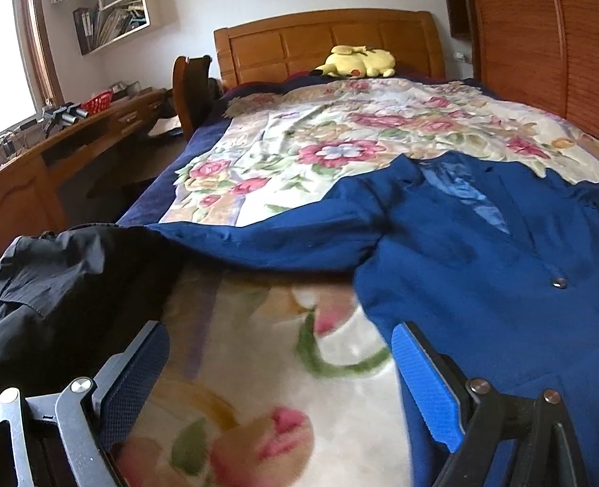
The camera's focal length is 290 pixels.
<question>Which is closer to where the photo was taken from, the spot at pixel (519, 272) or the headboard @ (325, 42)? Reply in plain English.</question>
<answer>Going with the spot at pixel (519, 272).</answer>
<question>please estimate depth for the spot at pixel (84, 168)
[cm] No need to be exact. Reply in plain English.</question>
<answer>Roughly 99 cm from the viewpoint.</answer>
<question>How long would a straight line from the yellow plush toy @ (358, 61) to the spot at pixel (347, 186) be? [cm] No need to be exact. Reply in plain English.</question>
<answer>The distance is about 126 cm.</answer>
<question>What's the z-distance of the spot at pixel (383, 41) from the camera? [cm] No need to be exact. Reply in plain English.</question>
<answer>It's roughly 141 cm from the lens.</answer>
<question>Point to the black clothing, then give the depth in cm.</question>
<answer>(41, 298), 15 cm</answer>
